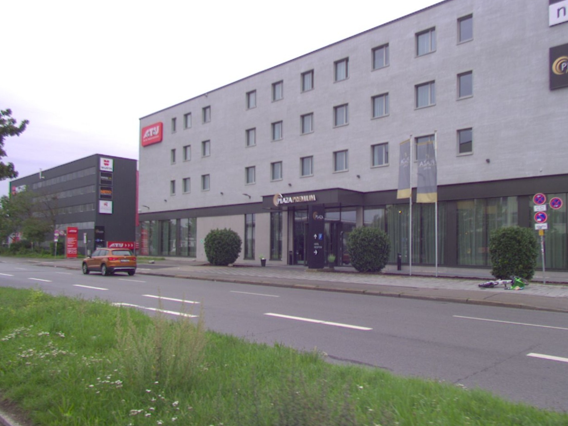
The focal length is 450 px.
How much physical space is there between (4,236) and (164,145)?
39.2 m

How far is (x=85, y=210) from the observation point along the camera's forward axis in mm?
57738

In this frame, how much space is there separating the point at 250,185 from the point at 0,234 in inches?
2048

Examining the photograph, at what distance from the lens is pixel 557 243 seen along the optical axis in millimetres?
23692

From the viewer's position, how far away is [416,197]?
71.4 feet

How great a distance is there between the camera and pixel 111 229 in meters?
57.0

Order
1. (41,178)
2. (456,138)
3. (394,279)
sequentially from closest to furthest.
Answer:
(394,279)
(456,138)
(41,178)

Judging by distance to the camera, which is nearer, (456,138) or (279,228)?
(456,138)

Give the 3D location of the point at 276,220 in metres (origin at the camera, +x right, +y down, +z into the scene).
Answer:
(-0.56, 0.61, 35.68)

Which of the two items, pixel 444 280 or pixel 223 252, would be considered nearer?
pixel 444 280

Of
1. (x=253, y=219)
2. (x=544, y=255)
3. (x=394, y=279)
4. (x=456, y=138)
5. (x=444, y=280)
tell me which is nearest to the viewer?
(x=544, y=255)

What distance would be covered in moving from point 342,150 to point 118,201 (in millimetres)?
36688

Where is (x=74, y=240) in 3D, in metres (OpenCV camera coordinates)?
(-24.21, 3.17, 53.37)

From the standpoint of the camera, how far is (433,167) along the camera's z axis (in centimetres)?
2156

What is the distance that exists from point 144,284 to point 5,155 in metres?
7.57

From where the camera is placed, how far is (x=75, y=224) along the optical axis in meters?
59.8

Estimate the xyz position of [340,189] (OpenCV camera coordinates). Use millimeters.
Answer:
(3494, -1395, 27502)

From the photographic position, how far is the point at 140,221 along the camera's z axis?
59389 millimetres

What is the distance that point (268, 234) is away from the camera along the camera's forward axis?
35536 mm

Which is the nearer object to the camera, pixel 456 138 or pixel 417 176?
pixel 417 176

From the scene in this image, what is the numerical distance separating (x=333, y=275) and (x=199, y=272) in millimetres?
9611

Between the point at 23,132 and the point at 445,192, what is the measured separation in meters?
20.7

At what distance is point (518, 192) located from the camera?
22.3 meters
